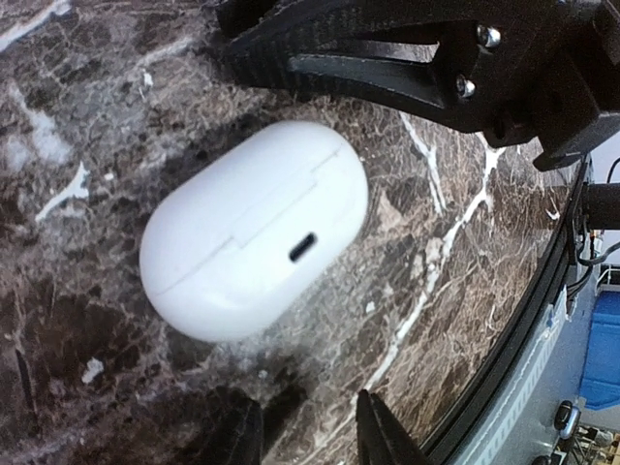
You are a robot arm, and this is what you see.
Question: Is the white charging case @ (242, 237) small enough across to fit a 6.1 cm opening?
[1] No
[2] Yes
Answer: [2]

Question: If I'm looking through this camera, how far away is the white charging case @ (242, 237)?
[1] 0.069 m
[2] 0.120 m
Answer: [1]

